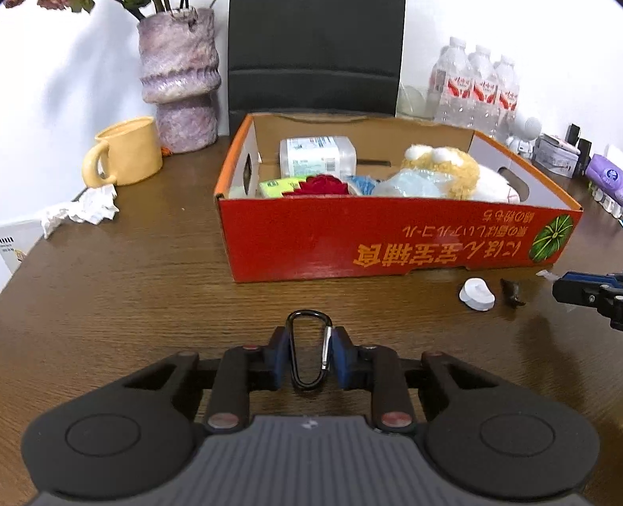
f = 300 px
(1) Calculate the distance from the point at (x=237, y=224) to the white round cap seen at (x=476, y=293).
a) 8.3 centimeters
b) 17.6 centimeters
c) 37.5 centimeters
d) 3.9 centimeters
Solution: b)
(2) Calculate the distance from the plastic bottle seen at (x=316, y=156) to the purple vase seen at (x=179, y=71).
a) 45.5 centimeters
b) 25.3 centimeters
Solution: b)
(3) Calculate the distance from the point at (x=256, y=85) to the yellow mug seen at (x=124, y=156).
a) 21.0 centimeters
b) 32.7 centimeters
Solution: a)
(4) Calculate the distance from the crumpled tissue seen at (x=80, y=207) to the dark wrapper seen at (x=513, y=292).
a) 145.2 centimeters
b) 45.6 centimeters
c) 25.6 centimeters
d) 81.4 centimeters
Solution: b)
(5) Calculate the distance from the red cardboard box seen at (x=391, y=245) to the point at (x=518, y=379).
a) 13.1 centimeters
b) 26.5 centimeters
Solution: a)
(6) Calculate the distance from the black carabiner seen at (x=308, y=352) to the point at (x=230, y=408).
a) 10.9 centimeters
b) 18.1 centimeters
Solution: a)
